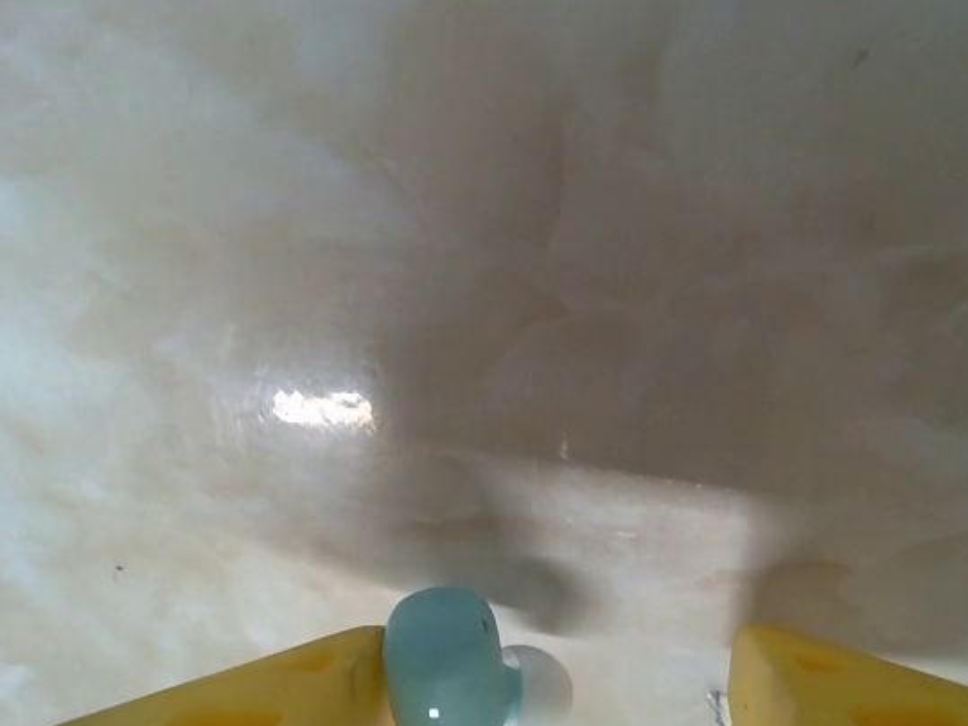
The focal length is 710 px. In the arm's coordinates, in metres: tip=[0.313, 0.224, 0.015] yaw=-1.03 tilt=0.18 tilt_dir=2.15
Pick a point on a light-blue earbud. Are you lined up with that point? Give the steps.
Light-blue earbud: pixel (449, 671)
Where the gripper would land: (573, 623)
Offset right in the image ≈ -0.013 m
Offset up in the image ≈ 0.005 m (measured parallel to the ground, though from here the point appears below the landing spot)
Image right, in the arm's axes = (cos(yaw), sin(yaw)) = (cos(-1.03), sin(-1.03)) = (0.515, -0.857)
Image up, in the arm's axes = (-sin(yaw), cos(yaw)) = (0.857, 0.515)
Move = offset right × image right + offset up × image up = -0.013 × (0.515, -0.857) + 0.005 × (0.857, 0.515) = (-0.002, 0.014) m
New position = tip + move = (0.313, 0.224) + (-0.002, 0.014) = (0.311, 0.238) m
Length of the move = √((-0.002)² + 0.014²) = 0.014 m
Lined up (within 0.02 m)? 0.014 < 0.02, so yes
